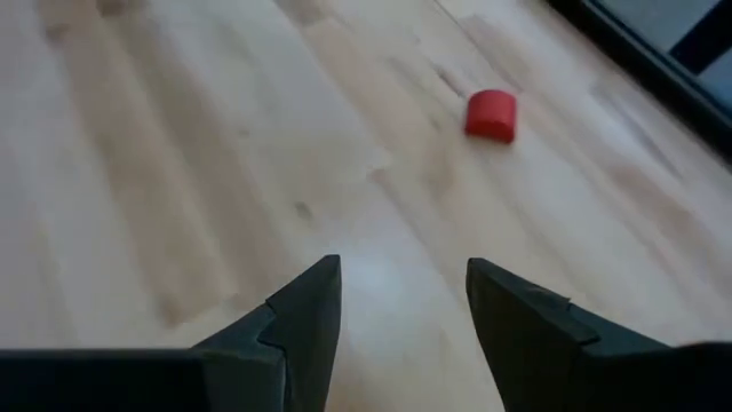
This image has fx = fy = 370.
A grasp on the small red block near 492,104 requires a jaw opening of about 3.6 cm.
